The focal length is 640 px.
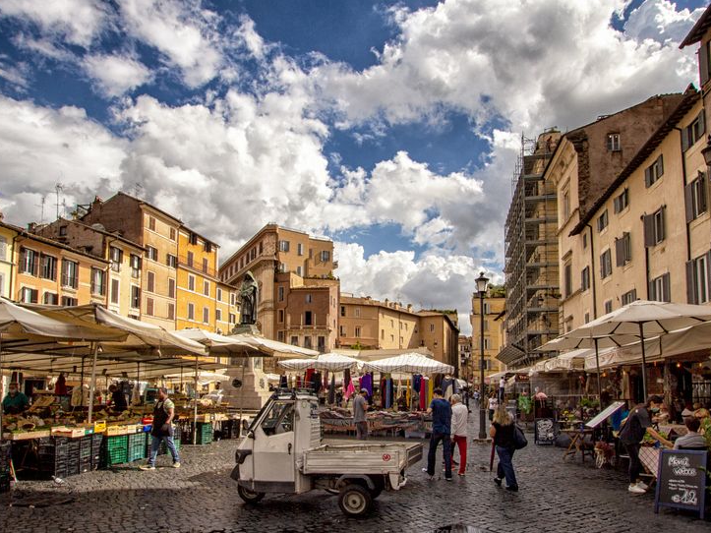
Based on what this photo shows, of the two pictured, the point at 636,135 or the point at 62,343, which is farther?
the point at 636,135

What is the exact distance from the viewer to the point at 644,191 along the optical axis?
2513 cm

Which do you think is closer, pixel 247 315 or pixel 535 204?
pixel 247 315

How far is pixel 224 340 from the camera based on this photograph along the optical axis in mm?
20035

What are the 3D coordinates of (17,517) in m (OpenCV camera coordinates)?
(-4.62, 3.43, 8.75)

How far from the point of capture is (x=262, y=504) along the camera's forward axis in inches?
399

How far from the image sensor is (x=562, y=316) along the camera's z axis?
4127 cm

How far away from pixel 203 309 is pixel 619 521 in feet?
202

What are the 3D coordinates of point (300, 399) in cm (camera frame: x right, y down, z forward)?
(-87, 211, 1018)

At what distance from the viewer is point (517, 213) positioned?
58.6 m

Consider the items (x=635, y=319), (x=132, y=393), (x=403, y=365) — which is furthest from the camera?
(x=132, y=393)

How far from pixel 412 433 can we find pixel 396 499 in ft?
43.3

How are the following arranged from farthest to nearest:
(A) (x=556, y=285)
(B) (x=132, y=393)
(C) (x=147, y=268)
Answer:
(C) (x=147, y=268)
(A) (x=556, y=285)
(B) (x=132, y=393)

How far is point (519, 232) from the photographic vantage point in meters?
56.0

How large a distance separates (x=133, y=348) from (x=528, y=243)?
39.8m

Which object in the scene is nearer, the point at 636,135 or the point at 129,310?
the point at 636,135

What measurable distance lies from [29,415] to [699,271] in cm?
1898

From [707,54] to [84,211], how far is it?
5377cm

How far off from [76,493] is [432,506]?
19.2 ft

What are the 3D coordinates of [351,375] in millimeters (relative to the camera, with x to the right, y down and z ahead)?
(-190, 5326, 31473)

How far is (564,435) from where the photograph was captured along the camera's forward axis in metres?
20.7

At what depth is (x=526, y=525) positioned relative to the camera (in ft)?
28.9

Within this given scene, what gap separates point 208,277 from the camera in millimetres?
68361
